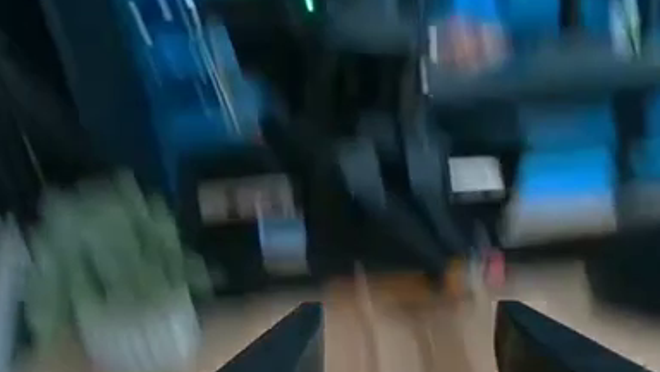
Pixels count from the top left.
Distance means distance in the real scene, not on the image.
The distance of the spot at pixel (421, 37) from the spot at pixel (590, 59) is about 67 cm.
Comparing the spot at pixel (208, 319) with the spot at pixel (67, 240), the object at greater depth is the spot at pixel (208, 319).
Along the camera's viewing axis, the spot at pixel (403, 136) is 26 cm out.
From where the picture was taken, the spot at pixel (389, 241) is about 26 cm away.
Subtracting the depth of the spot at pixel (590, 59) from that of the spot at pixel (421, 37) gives -56 cm.
